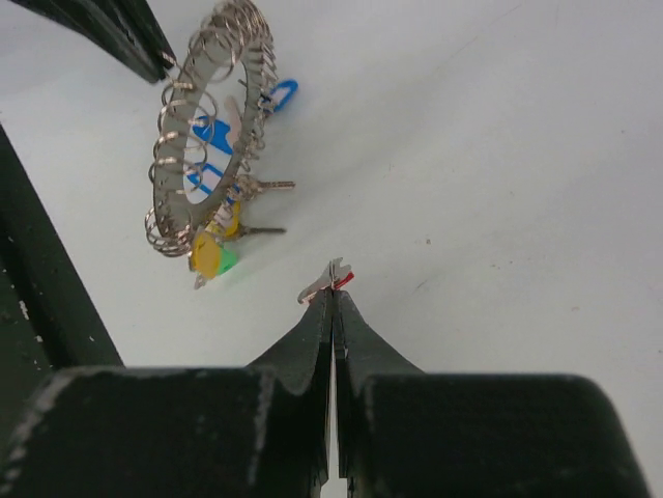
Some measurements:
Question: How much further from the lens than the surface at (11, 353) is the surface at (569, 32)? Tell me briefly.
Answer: The surface at (569, 32) is farther by 10.0 centimetres.

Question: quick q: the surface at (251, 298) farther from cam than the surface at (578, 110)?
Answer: No.

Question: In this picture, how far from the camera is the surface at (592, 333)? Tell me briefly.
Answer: 32.6 centimetres, roughly.

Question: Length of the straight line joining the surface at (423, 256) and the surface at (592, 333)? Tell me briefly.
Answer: Estimated: 15.1 centimetres.

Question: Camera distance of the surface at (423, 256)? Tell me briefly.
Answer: 32.7 centimetres or so.

